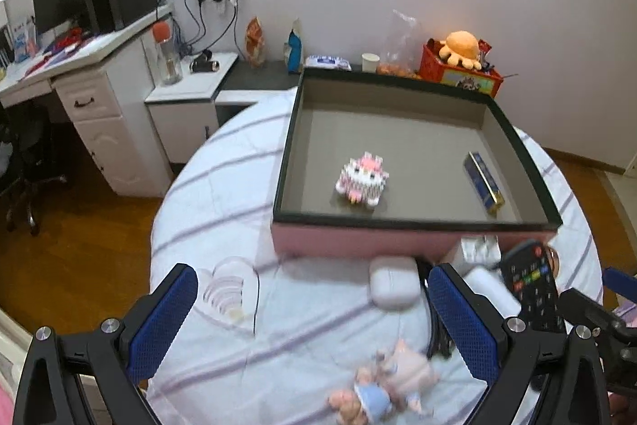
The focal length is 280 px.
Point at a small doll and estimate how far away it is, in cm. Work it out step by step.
Location: (363, 180)
Endpoints: (342, 170), (384, 187)
Apparent size = √((384 - 342)² + (187 - 170)²) = 45 px
True size ≈ 4.2 cm
Depth = focal length · true size / apparent size = 280 · 4.2 / 45 = 26.1 cm
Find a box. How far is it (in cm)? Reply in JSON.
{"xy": [424, 127], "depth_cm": 35.9}
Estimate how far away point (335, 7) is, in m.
0.978
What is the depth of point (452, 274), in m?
0.093
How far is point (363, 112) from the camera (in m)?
0.369
